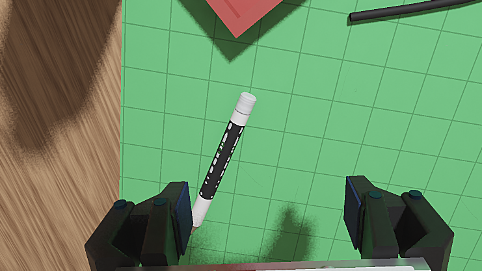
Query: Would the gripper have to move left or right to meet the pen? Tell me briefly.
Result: Left!
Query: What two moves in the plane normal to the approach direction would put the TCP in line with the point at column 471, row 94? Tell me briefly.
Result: Translate 0.131 meters to the right and 0.025 meters up.
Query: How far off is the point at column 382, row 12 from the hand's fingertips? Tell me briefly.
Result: Estimated at 0.126 meters.
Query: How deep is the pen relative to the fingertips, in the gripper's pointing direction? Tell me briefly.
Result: It's 0.071 meters.
